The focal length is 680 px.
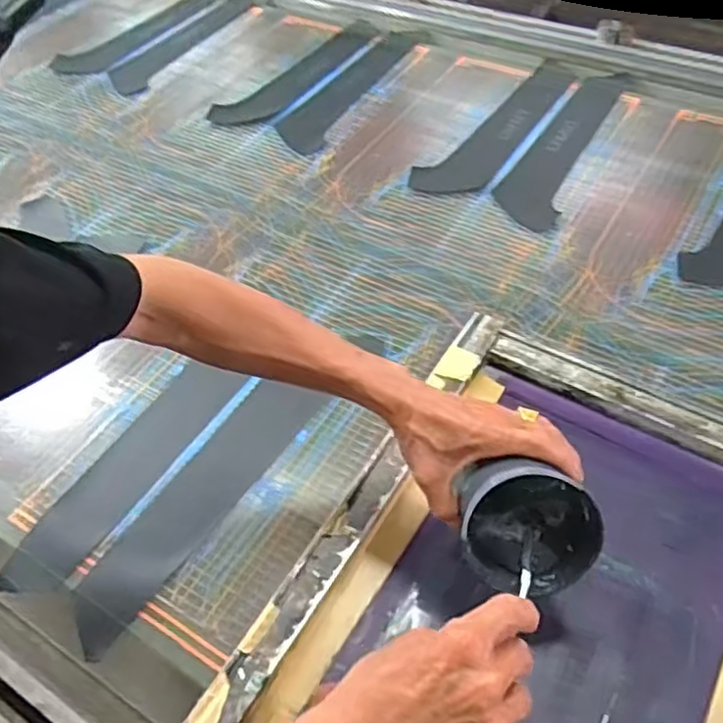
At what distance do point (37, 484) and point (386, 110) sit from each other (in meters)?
0.805

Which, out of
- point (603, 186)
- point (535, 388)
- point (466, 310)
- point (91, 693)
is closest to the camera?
point (91, 693)

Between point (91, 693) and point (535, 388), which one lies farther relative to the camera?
point (535, 388)

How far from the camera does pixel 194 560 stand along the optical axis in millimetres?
672

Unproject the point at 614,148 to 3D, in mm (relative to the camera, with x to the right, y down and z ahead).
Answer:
(388, -327, 1048)

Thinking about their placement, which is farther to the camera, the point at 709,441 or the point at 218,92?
the point at 218,92

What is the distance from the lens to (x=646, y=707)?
1.840 feet

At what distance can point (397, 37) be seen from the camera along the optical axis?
1334mm

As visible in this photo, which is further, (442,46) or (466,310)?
(442,46)

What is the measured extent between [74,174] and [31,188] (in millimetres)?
71

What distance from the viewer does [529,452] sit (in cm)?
51.7

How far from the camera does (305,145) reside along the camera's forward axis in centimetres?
110.8

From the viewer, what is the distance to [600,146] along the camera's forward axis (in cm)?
105.4

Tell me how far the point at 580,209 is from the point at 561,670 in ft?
2.058

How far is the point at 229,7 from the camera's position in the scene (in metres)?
1.481

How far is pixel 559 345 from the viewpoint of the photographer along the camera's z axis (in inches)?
31.72

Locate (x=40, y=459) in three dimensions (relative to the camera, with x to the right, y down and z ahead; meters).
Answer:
(-0.357, 0.110, 0.762)

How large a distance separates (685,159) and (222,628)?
91.0 cm

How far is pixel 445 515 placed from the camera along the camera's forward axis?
54.6cm

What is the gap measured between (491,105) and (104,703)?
3.341ft

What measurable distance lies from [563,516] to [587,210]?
54.3 cm

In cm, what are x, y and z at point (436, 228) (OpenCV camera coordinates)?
(10.6, -18.7, 96.6)

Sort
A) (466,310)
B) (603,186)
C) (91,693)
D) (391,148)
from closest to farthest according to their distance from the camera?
(91,693) < (466,310) < (603,186) < (391,148)
